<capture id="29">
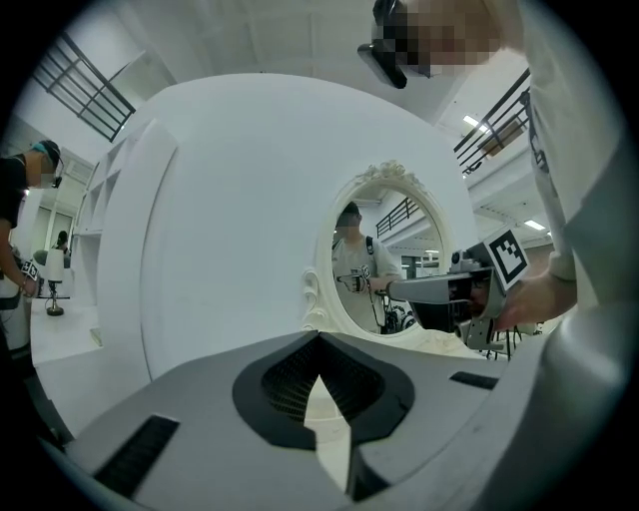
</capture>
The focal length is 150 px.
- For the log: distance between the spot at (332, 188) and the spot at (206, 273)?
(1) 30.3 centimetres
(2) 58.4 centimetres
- 2
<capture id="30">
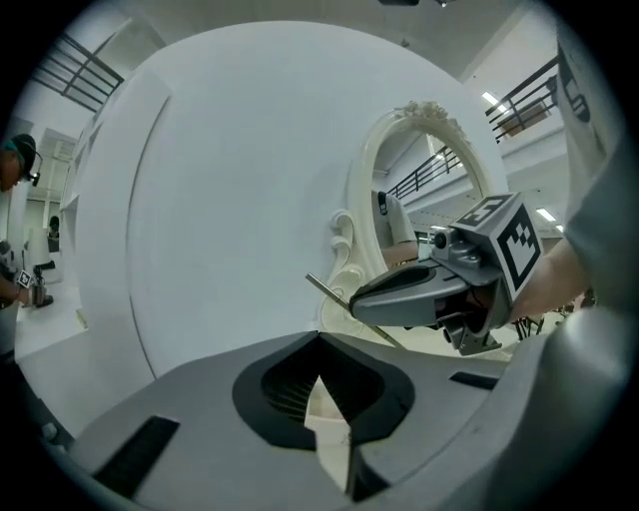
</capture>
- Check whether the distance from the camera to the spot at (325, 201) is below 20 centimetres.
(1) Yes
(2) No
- 2
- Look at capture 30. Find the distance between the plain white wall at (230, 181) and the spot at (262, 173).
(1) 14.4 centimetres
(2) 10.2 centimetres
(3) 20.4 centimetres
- 2
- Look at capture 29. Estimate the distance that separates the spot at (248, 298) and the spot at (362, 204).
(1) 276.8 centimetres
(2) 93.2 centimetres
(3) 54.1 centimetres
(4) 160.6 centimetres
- 3
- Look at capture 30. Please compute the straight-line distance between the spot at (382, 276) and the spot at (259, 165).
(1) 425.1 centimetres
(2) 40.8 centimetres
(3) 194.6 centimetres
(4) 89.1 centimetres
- 2
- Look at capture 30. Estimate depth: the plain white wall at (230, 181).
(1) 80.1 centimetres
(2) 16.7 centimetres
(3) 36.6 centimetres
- 3
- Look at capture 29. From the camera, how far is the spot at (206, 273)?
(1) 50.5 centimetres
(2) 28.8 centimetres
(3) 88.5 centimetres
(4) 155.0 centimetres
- 1
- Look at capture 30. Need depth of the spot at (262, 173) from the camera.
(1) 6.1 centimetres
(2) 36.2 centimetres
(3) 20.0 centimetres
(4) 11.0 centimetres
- 2
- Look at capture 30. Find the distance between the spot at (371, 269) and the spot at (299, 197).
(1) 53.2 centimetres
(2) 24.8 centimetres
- 2
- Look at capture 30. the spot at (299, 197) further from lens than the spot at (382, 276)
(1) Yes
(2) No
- 1
